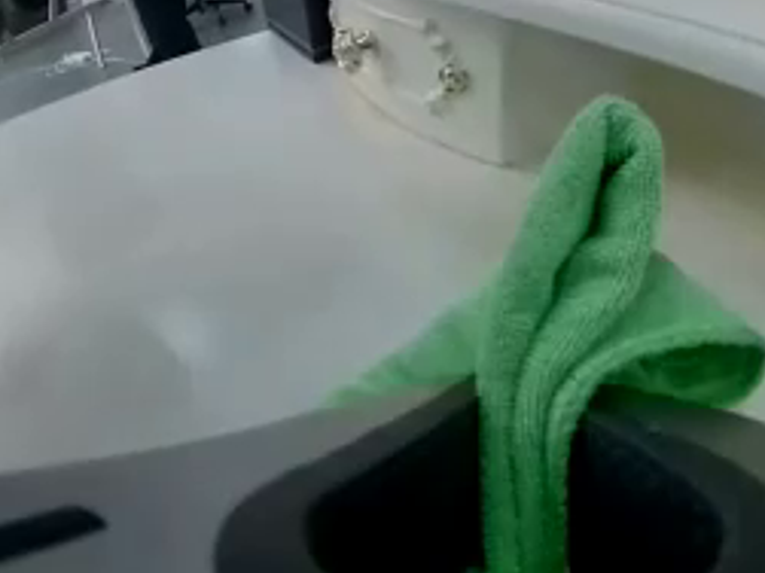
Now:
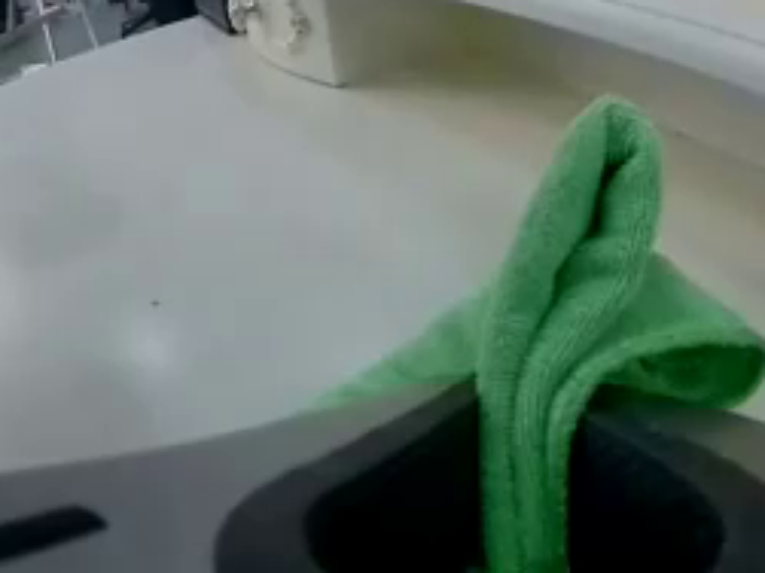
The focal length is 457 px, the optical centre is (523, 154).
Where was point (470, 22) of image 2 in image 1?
[657, 76]
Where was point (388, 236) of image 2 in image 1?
hidden
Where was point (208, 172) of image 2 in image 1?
[346, 328]
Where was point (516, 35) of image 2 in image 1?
[725, 101]
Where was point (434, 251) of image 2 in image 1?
hidden
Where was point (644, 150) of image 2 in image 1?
moved
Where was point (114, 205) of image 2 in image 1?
[200, 384]
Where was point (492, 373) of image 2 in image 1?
on the gripper
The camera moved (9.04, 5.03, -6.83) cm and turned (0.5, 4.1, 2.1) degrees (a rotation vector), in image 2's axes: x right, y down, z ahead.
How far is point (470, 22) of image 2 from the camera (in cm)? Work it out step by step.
Match in image 1: (657, 76)
Lens distortion: small
Corrected for the turn = (657, 76) rotated by (-0.5, -4.1, -2.1) degrees = (619, 77)
Parallax in x = 619 − 470 = 149 px
Pixels from centre = 619 − 523 = 96 px
Depth = (focal length × move right − pixels from centre × move ahead) / parallax = (457 × 9.04 − 96 × (-6.83)) / 149 = (4131.28 − (-655.68)) / 149 = 4786.96 / 149 = 32.1 cm
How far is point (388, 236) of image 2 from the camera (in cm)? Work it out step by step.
Match in image 1: hidden, so can't triangulate
Depth ≈ 17.3 cm
